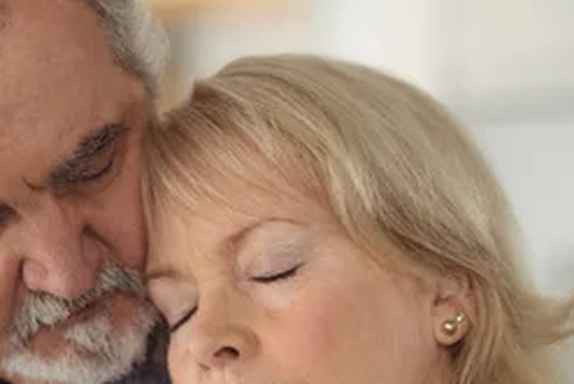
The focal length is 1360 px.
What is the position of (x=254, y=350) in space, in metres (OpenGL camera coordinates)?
(-0.03, -0.13, -1.10)

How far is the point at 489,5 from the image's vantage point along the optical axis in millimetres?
3404

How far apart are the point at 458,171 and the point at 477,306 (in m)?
0.12

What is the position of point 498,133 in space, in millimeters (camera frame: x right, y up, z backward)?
(496, 136, -3277)

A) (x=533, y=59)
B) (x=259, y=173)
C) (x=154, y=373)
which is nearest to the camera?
(x=259, y=173)

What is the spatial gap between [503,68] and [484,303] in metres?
2.19

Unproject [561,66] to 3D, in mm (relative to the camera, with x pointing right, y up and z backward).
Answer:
(623, 285, -3190)

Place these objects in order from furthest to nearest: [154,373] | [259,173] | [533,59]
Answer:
[533,59] > [154,373] > [259,173]

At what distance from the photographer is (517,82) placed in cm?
330

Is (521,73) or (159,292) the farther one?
(521,73)

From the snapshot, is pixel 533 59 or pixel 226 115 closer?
pixel 226 115

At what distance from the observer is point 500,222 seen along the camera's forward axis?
49.8 inches

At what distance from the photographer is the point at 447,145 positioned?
48.2 inches

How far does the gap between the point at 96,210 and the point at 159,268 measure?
8 cm

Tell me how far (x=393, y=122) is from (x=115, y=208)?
0.84ft

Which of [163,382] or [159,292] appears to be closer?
[159,292]

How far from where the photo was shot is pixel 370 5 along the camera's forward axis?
12.8ft

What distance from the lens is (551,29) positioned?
3.21m

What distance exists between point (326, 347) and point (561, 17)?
2227mm

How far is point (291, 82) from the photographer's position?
3.90 ft

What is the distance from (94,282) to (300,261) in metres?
0.20

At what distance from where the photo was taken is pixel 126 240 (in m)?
1.21

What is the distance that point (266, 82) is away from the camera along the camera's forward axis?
1.20 metres
